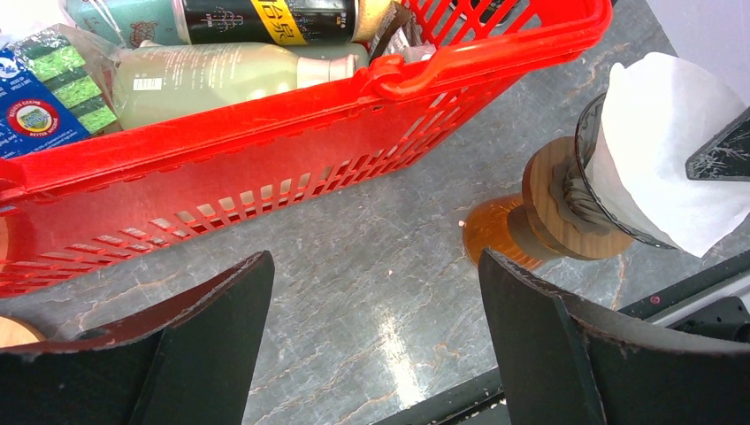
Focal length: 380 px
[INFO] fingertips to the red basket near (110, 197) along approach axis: 4 centimeters
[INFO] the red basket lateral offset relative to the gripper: Left by 13 centimeters
